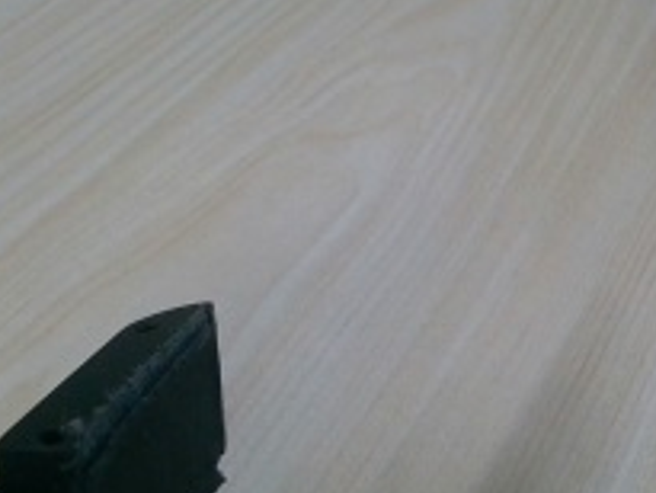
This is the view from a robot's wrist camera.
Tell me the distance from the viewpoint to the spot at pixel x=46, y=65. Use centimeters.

approx. 21.9 cm

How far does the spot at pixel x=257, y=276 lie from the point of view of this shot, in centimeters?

approx. 17.2 cm

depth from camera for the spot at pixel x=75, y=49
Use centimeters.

approx. 22.3 cm

